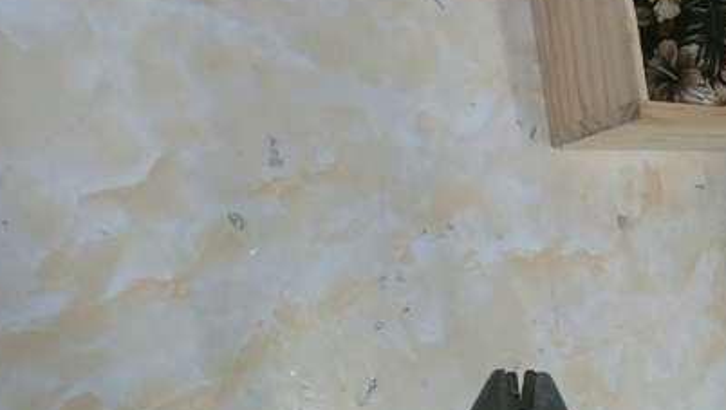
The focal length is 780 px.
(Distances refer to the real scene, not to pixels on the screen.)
distance from pixel 580,327 to pixel 604,44?
Answer:
approx. 4.4 in
depth of pixel 103,369
Answer:
approx. 8.8 in
Please report the distance between the lens and pixel 580,327.
Answer:
approx. 11.9 in
Where along the depth axis is pixel 569,219, counting from the camera?
Answer:
approx. 12.2 in
